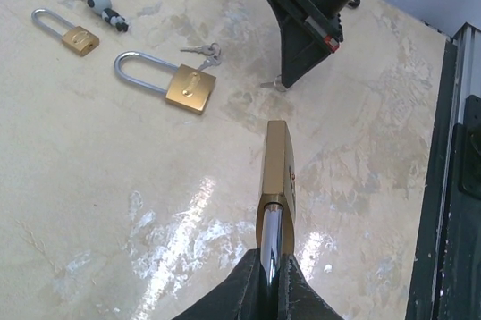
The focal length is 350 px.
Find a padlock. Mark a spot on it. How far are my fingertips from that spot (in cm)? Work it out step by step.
Where the fingertips would meet: pixel (271, 260), depth ≈ 14.8 cm
Padlock: pixel (80, 39), depth ≈ 39.9 cm
Ahead = object depth − fingertip depth = 39.9 − 14.8 = 25.1 cm
Right of the fingertips ≈ -23.6 cm
Down from the fingertips ≈ -21.4 cm
Distance = √(ahead² + right² + down²) = √(25.1² + (-23.6)² + (-21.4)²) = 40.6 cm
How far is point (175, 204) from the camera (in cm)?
37.2
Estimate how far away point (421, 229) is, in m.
0.463
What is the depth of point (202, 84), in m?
0.424
